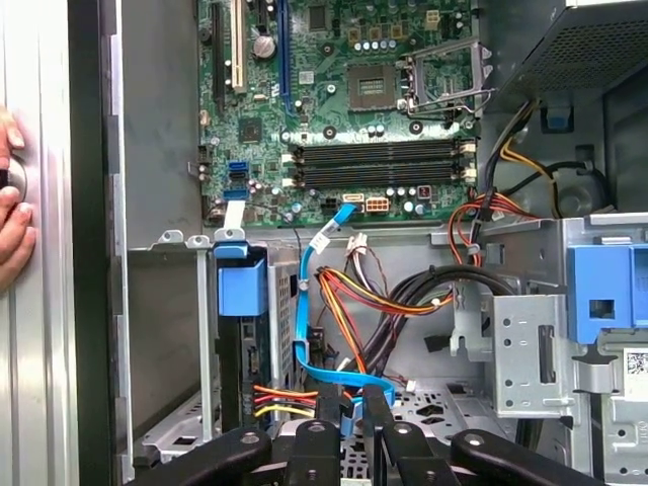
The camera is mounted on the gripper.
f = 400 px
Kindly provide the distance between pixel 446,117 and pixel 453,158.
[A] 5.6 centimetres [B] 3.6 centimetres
B
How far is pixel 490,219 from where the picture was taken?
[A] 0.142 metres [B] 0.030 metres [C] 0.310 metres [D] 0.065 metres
C
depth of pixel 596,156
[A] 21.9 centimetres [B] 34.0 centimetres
B
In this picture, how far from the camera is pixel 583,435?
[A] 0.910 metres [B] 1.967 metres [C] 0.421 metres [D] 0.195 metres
D
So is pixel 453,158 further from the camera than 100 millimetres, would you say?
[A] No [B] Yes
B
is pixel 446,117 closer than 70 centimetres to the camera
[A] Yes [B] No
A
